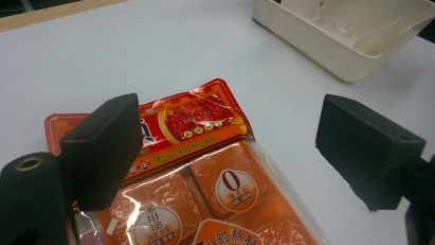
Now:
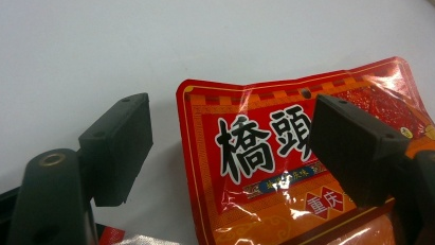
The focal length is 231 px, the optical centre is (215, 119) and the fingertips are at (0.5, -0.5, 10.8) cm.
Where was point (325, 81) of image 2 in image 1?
[166, 101]
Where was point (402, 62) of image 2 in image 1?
[222, 81]
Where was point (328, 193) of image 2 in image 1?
[143, 162]
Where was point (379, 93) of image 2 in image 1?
[206, 103]
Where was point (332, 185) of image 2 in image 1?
[150, 158]
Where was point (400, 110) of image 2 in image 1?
[220, 111]
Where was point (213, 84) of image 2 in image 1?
[75, 114]
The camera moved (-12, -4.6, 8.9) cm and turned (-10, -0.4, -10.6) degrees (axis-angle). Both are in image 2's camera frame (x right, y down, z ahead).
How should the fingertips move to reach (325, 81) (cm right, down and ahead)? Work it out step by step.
Same point in image 1: (166, 101)
Lens distortion: small
Corrected for the turn = (166, 101) rotated by (10, 0.4, 10.6) degrees = (174, 51)
Shift in x = 174 - 325 = -151 px
Pixels from centre = 174 - 215 = -41 px
Depth = (focal length * move right - pixels from centre * move ahead) / shift = (231 * (-12) - (-41) * 8.9) / (-151) = (-2772 - (-364.9)) / (-151) = -2407.1 / (-151) = 15.9 cm
Right of the camera = (x - centre x) * depth / focal length = (325 - 215) * 15.9 / 231 = 7.6 cm
Down from the camera = (y - centre y) * depth / focal length = (81 - 119) * 15.9 / 231 = -2.6 cm
From the fingertips = (right, down, depth) - fingertips = (7.6, -2.6, 15.9) - (0.5, -0.5, 10.8) = (7.1, -2.1, 5.1) cm
Between the fingers? no
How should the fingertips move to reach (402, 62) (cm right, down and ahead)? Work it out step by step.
Same point in image 1: (222, 81)
Lens distortion: small
Corrected for the turn = (222, 81) rotated by (10, 0.4, 10.6) degrees = (235, 40)
Shift in x = 235 - 402 = -167 px
Pixels from centre = 235 - 215 = 20 px
Depth = (focal length * move right - pixels from centre * move ahead) / shift = (231 * (-12) - 20 * 8.9) / (-167) = (-2772 - 178) / (-167) = -2950 / (-167) = 17.7 cm
Right of the camera ≈ 14.5 cm
Down from the camera ≈ -4.4 cm
From the fingertips = (right, down, depth) - fingertips = (14.5, -4.4, 17.7) - (0.5, -0.5, 10.8) = (14.0, -3.9, 6.9) cm
Between the fingers? no
